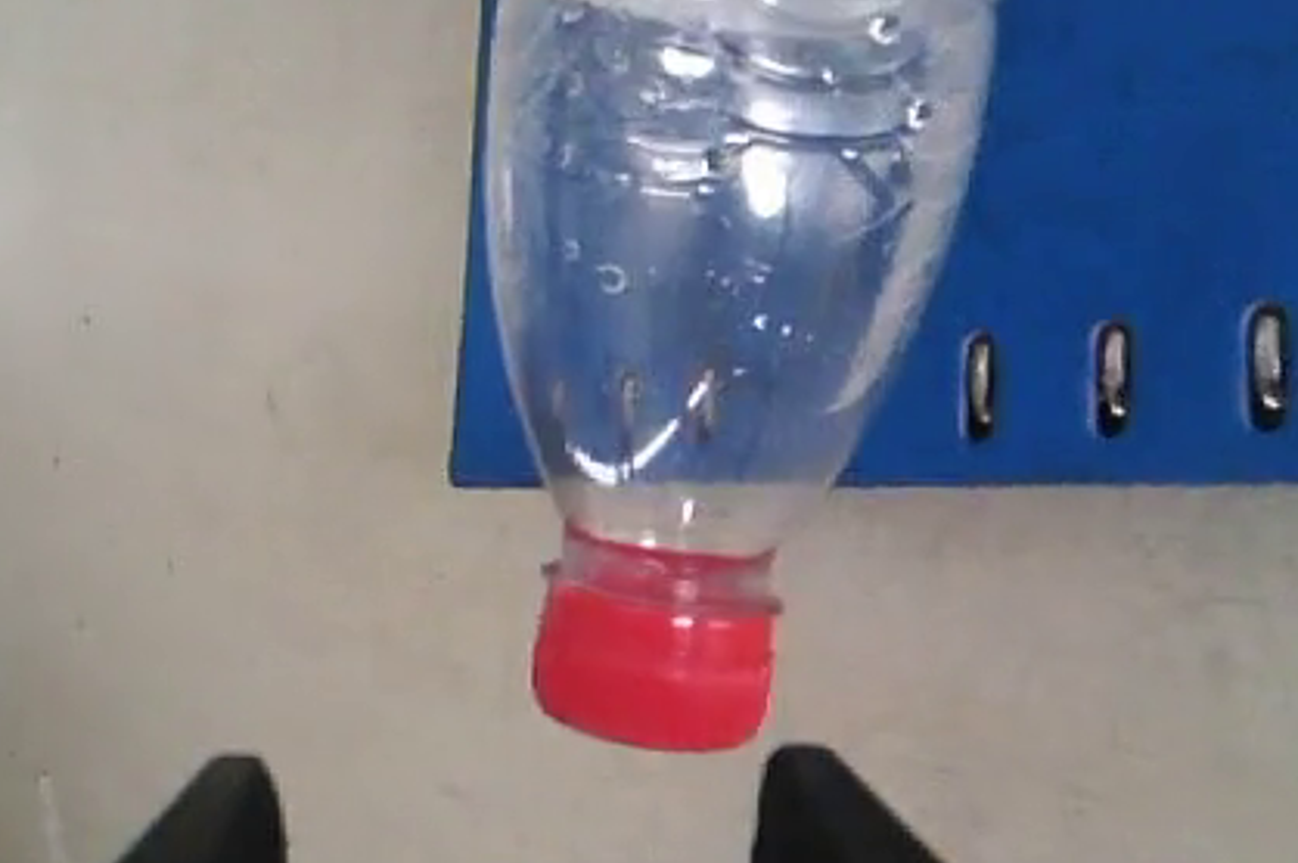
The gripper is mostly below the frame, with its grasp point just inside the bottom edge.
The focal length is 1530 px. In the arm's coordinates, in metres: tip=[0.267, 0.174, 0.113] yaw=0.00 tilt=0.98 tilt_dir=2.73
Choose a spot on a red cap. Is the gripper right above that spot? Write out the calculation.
Red cap: at (656, 675)
Spot straight below the gripper: (1282, 711)
Error right in the image ≈ -0.037 m
Error up in the image ≈ 0.005 m
Image right, in the arm's axes = (cos(yaw), sin(yaw)) = (cos(0.00), sin(0.00)) = (1.000, 0.000)
Image up, in the arm's axes = (-sin(yaw), cos(yaw)) = (0.000, 1.000)
Move = error right · image right + error up · image up = -0.037 · (1.000, 0.000) + 0.005 · (0.000, 1.000) = (-0.037, 0.005) m
Target = tip + move = (0.267, 0.174) + (-0.037, 0.005) = (0.230, 0.179) m
Distance to move = √((-0.037)² + 0.005²) = 0.037 m
Lined up (within 0.02 m)? 0.037 ≥ 0.02, so no
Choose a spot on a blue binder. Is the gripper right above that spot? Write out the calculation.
Blue binder: at (1249, 97)
Spot straight below the gripper: (1282, 711)
Error right in the image ≈ -0.001 m
Error up in the image ≈ 0.076 m
Image right, in the arm's axes = (cos(yaw), sin(yaw)) = (cos(0.00), sin(0.00)) = (1.000, 0.000)
Image up, in the arm's axes = (-sin(yaw), cos(yaw)) = (0.000, 1.000)
Move = error right · image right + error up · image up = -0.001 · (1.000, 0.000) + 0.076 · (0.000, 1.000) = (-0.001, 0.076) m
Target = tip + move = (0.267, 0.174) + (-0.001, 0.076) = (0.266, 0.250) m
Distance to move = √((-0.001)² + 0.076²) = 0.076 m
Lined up (within 0.02 m)? 0.076 ≥ 0.02, so no
